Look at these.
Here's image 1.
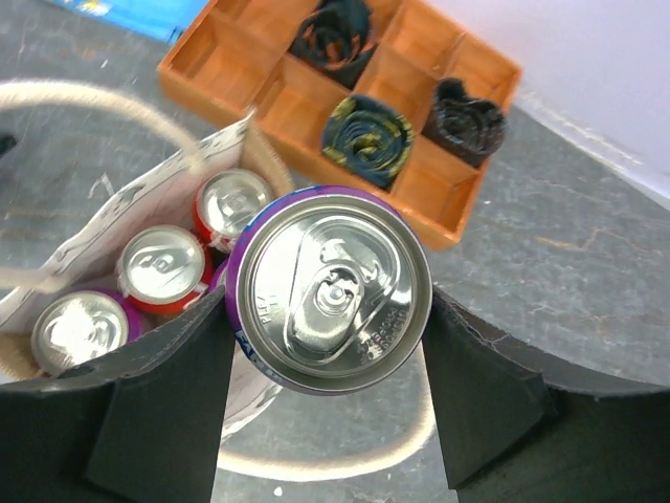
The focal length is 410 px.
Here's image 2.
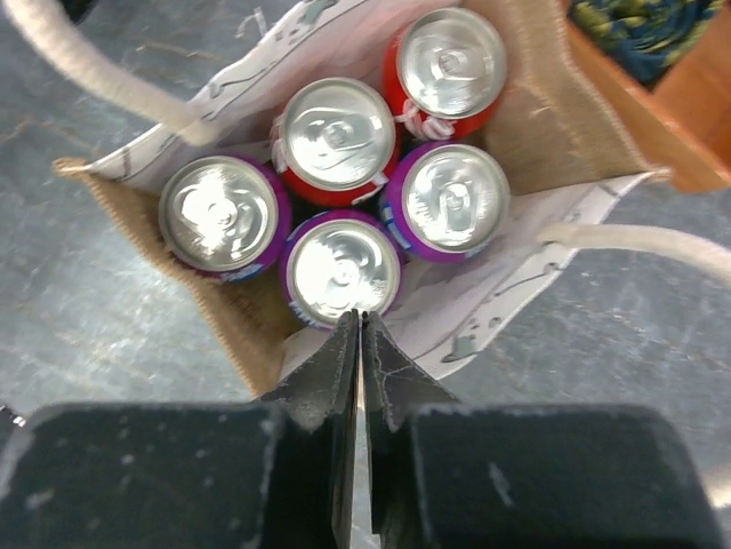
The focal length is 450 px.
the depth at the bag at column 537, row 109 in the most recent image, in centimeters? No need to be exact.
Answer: The camera is separated from the bag at column 537, row 109 in the most recent image by 21 cm.
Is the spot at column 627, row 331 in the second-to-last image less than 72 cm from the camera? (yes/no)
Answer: Yes.
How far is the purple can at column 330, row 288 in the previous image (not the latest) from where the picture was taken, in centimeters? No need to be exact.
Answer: The camera's distance to the purple can at column 330, row 288 in the previous image (not the latest) comes out to 12 cm.
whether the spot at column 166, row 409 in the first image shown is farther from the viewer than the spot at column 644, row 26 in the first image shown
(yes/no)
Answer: No.
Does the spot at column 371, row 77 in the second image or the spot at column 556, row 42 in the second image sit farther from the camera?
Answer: Of the two, the spot at column 371, row 77 in the second image and the spot at column 556, row 42 in the second image, the farther is the spot at column 371, row 77 in the second image.
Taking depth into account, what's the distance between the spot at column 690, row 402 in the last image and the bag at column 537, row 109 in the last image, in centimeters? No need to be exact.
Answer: Taking depth into account, the spot at column 690, row 402 in the last image and the bag at column 537, row 109 in the last image are 31 cm apart.
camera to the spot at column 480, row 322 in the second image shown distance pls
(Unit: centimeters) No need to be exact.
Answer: The z-distance from the camera to the spot at column 480, row 322 in the second image shown is 21 cm.
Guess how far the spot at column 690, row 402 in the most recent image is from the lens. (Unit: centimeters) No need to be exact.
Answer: The camera's distance to the spot at column 690, row 402 in the most recent image comes out to 37 cm.
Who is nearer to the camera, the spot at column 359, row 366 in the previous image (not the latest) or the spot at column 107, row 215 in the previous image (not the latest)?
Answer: Of the spot at column 359, row 366 in the previous image (not the latest) and the spot at column 107, row 215 in the previous image (not the latest), the lower depth value goes to the spot at column 359, row 366 in the previous image (not the latest).
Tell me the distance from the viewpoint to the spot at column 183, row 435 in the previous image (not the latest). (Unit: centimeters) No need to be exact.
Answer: The distance from the camera to the spot at column 183, row 435 in the previous image (not the latest) is 9 cm.
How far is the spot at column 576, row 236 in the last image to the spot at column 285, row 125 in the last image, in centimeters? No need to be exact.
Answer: The spot at column 285, row 125 in the last image lies at a distance from the spot at column 576, row 236 in the last image of about 14 cm.
